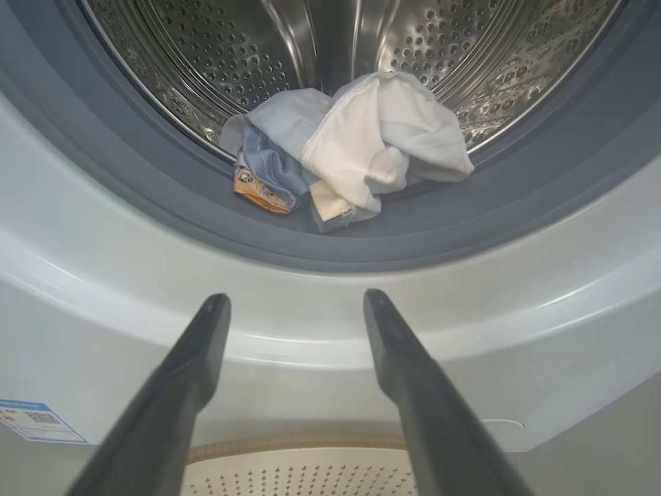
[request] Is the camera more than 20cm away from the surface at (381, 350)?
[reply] No
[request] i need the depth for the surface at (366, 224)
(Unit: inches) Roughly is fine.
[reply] 8in
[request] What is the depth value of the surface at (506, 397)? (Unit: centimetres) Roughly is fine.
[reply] 31cm
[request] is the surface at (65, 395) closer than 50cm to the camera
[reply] Yes
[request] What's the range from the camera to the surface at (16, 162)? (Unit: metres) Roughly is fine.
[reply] 0.14m
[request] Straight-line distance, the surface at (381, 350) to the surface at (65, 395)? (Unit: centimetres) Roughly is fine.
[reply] 29cm
